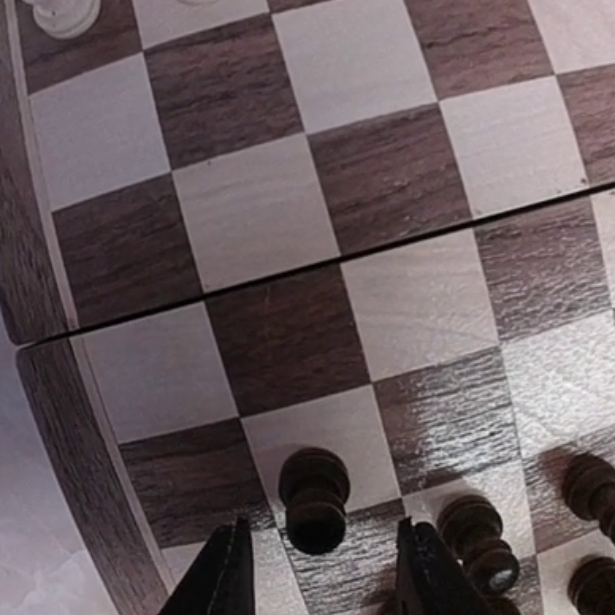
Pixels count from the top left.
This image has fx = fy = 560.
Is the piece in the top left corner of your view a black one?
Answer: No, the piece in the top left corner is white.
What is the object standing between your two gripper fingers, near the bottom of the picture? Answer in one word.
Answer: Pawn
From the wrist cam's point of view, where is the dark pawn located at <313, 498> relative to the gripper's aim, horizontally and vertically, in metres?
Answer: Left: 0.002 m, up: 0.004 m
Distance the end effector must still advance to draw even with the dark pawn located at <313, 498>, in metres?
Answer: Around 0.009 m
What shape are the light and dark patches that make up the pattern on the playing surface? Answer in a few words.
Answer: They are squares.
